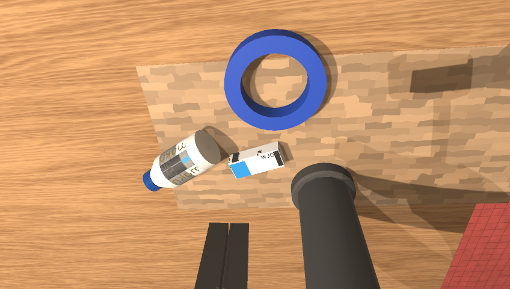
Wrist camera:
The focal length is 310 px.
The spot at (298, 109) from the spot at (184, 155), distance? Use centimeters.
14.6 cm.
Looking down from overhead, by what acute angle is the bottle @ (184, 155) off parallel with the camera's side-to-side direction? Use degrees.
36 degrees.
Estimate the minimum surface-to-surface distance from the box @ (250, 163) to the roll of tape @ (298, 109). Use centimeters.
3.1 cm.
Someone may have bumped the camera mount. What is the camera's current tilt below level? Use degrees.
55 degrees.
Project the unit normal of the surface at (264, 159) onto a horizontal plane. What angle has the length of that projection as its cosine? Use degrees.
90 degrees.
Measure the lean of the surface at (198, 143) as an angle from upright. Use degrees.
1 degree.
